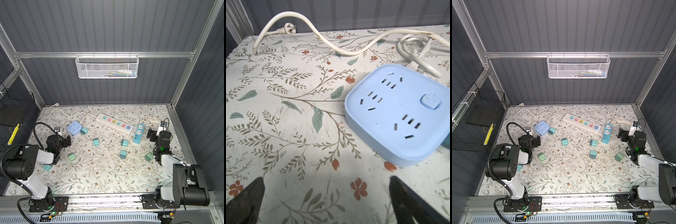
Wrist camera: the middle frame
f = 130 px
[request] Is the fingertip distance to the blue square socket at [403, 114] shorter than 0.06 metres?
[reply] No
